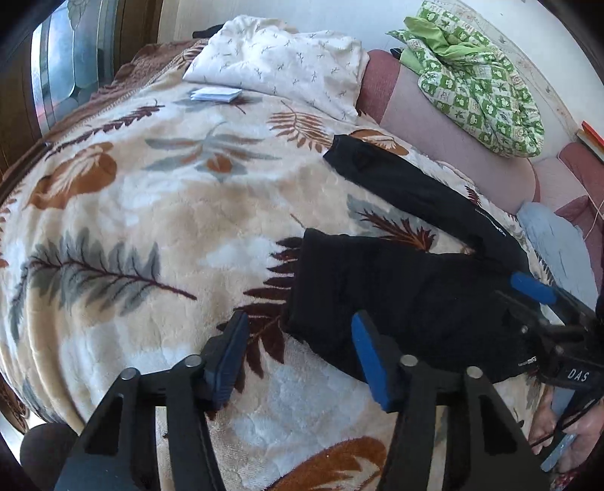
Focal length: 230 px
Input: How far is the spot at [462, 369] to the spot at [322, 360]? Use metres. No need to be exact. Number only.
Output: 0.15
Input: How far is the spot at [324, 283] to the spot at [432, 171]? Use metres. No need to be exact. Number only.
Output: 0.44
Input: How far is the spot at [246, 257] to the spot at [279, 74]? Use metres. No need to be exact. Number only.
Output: 0.41
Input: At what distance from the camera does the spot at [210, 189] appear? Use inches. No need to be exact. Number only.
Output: 7
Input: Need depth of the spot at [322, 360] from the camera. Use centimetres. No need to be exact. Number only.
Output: 15
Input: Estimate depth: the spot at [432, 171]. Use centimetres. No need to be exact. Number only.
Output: 45
